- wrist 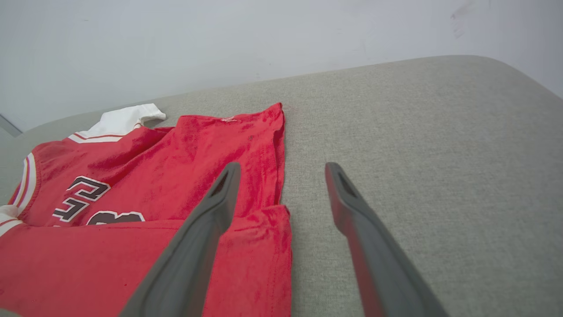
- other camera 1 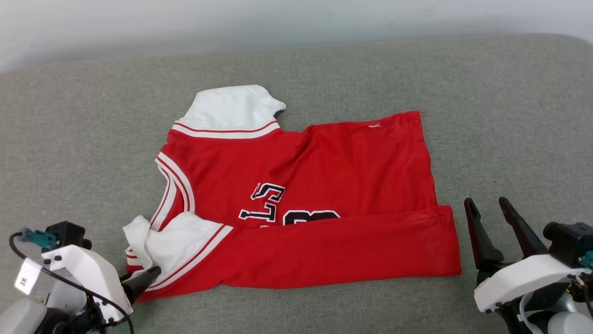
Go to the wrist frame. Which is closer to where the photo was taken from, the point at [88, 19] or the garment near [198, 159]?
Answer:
the garment near [198, 159]
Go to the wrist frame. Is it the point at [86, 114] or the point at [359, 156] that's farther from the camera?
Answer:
the point at [86, 114]
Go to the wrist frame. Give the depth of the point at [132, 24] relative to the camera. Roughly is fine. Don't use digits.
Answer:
forty-nine centimetres
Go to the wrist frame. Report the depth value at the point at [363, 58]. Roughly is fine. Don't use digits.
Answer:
fifty-two centimetres
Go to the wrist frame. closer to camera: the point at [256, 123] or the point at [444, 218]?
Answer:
the point at [444, 218]
